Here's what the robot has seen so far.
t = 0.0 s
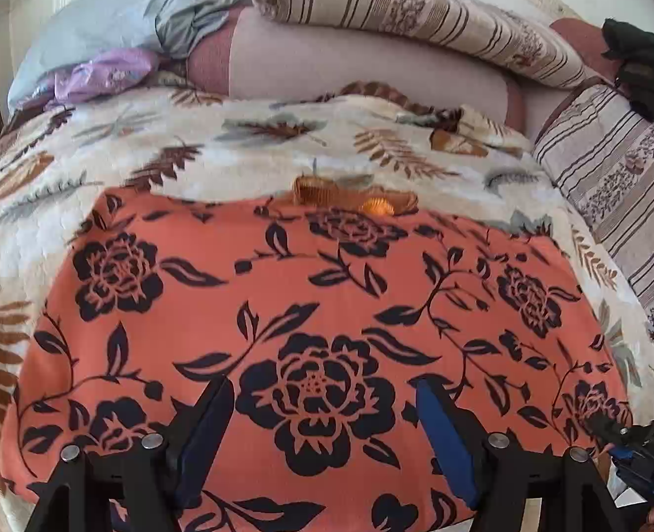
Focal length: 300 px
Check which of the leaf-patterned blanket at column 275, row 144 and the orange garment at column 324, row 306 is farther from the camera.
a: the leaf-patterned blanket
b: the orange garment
a
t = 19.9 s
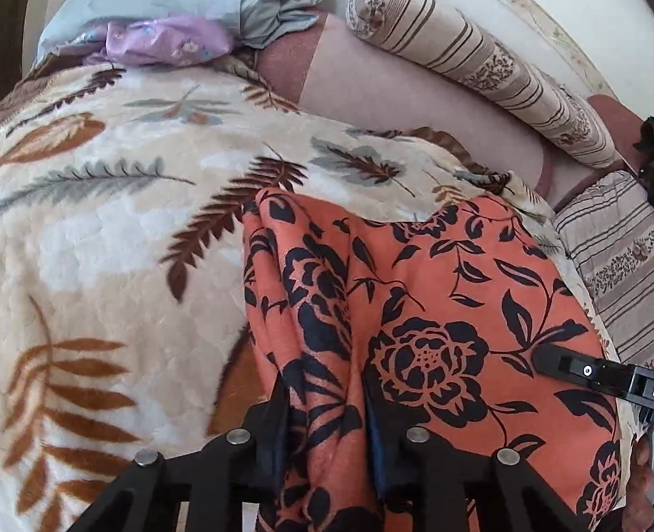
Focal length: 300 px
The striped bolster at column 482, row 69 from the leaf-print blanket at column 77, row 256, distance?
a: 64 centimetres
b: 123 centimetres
a
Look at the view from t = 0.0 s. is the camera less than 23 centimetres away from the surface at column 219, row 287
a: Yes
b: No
a
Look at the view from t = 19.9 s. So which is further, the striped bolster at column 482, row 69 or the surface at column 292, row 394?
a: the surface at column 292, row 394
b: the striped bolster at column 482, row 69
b
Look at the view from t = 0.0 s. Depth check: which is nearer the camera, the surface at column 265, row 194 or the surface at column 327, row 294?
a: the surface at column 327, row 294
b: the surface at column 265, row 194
a
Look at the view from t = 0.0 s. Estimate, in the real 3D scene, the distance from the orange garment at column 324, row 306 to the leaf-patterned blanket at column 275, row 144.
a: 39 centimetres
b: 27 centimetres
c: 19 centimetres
b
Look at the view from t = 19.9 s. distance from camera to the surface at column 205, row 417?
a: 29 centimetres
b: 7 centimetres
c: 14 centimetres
c
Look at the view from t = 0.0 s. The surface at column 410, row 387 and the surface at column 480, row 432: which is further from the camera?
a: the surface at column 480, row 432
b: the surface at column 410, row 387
b
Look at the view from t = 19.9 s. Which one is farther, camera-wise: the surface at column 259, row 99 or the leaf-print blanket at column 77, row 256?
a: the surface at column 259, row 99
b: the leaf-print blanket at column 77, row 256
a
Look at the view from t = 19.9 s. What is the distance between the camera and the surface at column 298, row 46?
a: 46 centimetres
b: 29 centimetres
a
